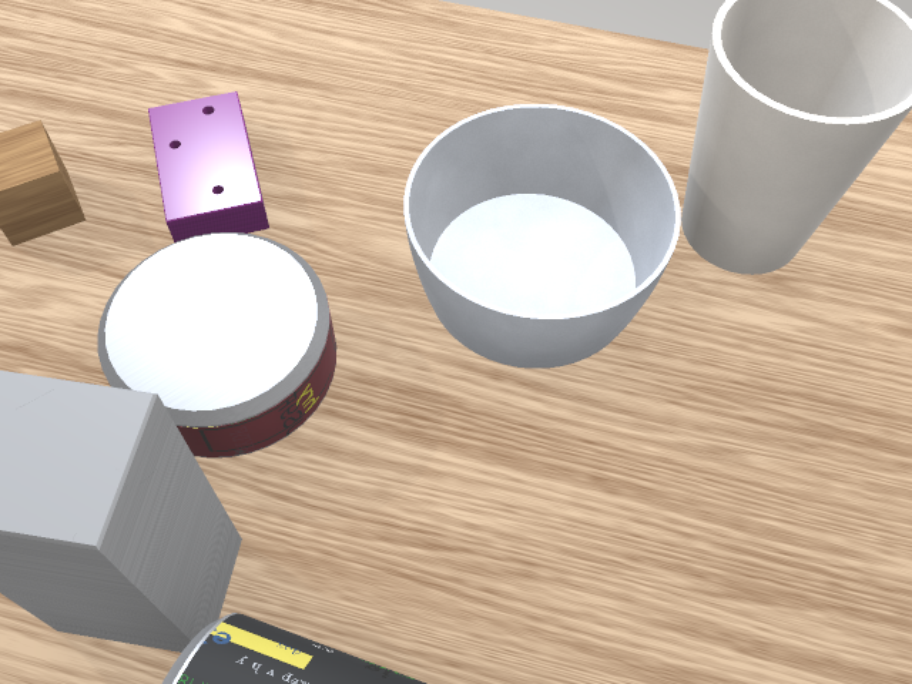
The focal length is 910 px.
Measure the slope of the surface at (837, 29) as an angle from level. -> approx. 84 deg
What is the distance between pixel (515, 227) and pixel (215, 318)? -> approx. 14 cm
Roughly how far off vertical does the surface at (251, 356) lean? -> approx. 90 deg
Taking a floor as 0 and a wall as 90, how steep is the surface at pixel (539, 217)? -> approx. 0 deg
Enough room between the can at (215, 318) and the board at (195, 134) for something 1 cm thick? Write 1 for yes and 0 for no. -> 1
